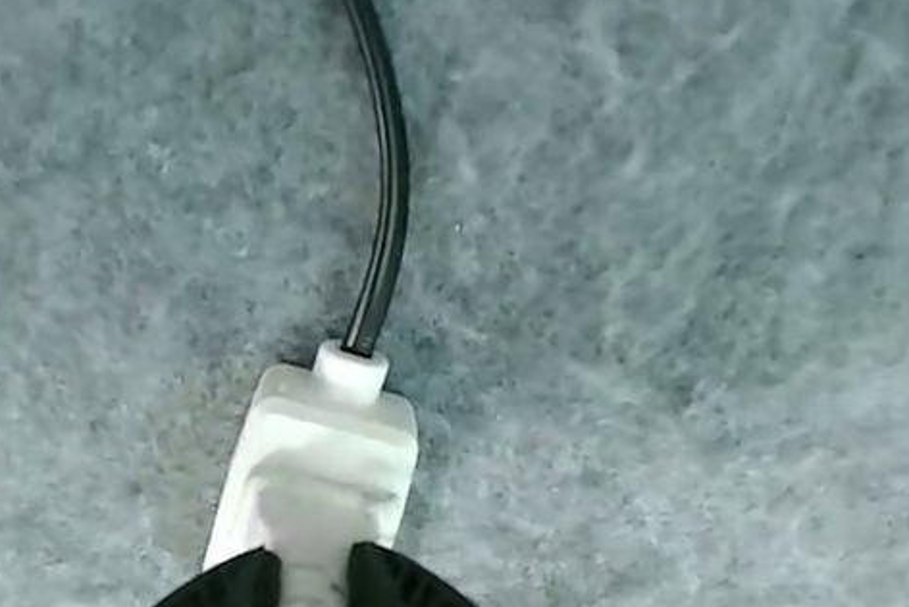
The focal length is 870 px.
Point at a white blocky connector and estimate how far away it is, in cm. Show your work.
Position in the image: (324, 455)
Edge pixels: (228, 477), (396, 531)
Size in pixels = sqrt((396 - 228)^2 + (531 - 477)^2) = 176 px
Actual size: about 2.9 cm
Distance from the camera = focal length * actual size / size in pixels = 870 * 2.9 / 176 = 14.3 cm
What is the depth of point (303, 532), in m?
0.130
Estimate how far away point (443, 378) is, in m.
0.140
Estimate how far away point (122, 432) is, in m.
0.145
